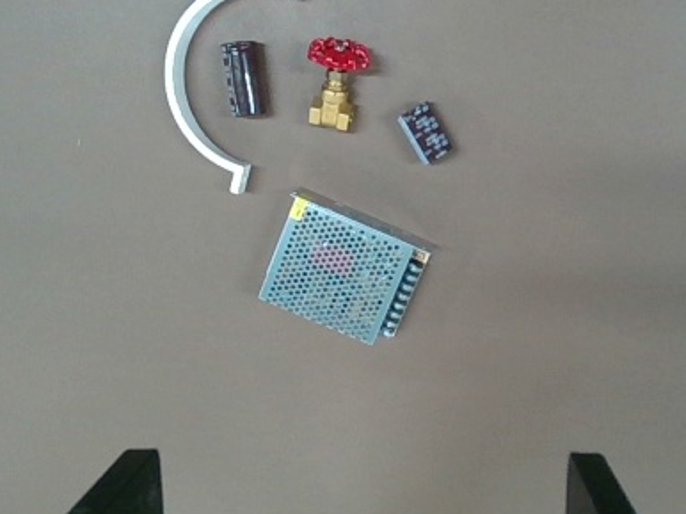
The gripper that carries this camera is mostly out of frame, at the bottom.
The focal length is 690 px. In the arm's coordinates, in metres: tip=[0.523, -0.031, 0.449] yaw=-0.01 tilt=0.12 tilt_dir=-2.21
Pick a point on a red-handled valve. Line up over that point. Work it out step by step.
Red-handled valve: at (338, 82)
Where the gripper would land: (433, 203)
Gap right in the picture ≈ -0.076 m
Gap up in the picture ≈ 0.106 m
Picture right, in the arm's axes = (cos(yaw), sin(yaw)) = (cos(-0.01), sin(-0.01)) = (1.000, -0.010)
Picture up, in the arm's axes = (-sin(yaw), cos(yaw)) = (0.010, 1.000)
Move = gap right × picture right + gap up × picture up = -0.076 × (1.000, -0.010) + 0.106 × (0.010, 1.000) = (-0.075, 0.107) m
Goal = tip + move = (0.523, -0.031) + (-0.075, 0.107) = (0.448, 0.076) m
Distance to move = √((-0.075)² + 0.107²) = 0.131 m
Lined up to begin with (within 0.02 m)? 0.131 ≥ 0.02, so no
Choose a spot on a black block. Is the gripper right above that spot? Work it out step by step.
Black block: at (427, 132)
Where the gripper would land: (433, 203)
Gap right in the picture ≈ -0.004 m
Gap up in the picture ≈ 0.064 m
Picture right, in the arm's axes = (cos(yaw), sin(yaw)) = (cos(-0.01), sin(-0.01)) = (1.000, -0.010)
Picture up, in the arm's axes = (-sin(yaw), cos(yaw)) = (0.010, 1.000)
Move = gap right × picture right + gap up × picture up = -0.004 × (1.000, -0.010) + 0.064 × (0.010, 1.000) = (-0.003, 0.064) m
Goal = tip + move = (0.523, -0.031) + (-0.003, 0.064) = (0.520, 0.033) m
Distance to move = √((-0.003)² + 0.064²) = 0.064 m
Lined up (within 0.02 m)? 0.064 ≥ 0.02, so no
